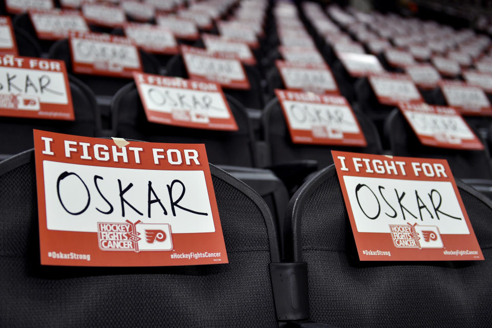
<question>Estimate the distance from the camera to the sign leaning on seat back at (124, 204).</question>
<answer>About 3.3 feet from the camera.</answer>
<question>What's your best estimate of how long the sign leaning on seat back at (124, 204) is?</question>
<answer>I'd put the sign leaning on seat back at (124, 204) at 0.9 feet.</answer>
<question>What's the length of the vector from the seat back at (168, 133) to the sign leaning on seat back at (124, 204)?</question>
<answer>Estimated: 2.8 feet.</answer>
